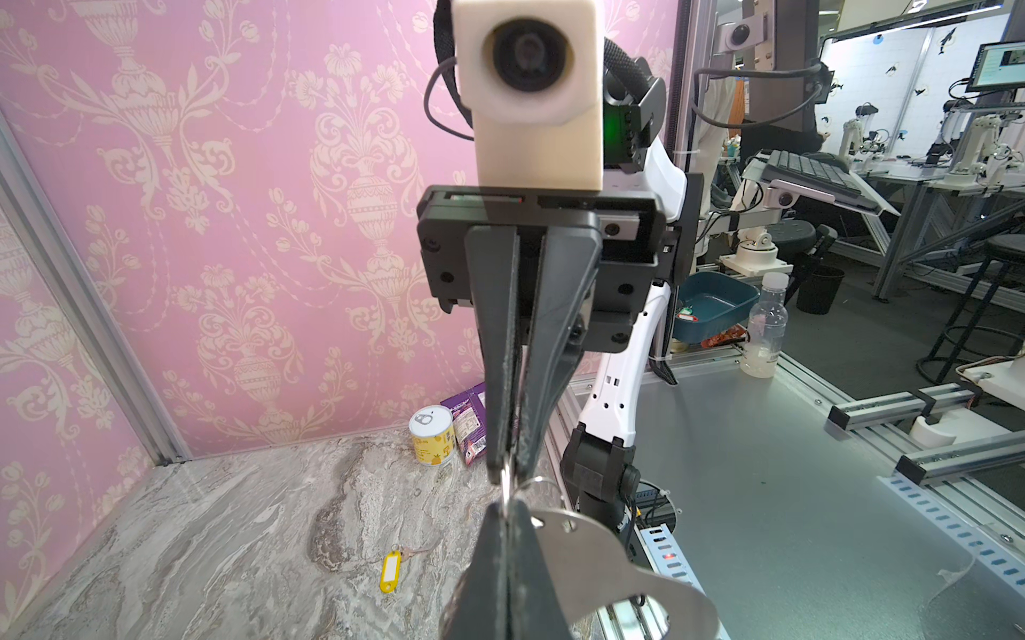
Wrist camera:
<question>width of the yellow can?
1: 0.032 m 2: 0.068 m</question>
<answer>2</answer>
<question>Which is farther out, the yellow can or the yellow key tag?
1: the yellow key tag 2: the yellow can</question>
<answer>2</answer>
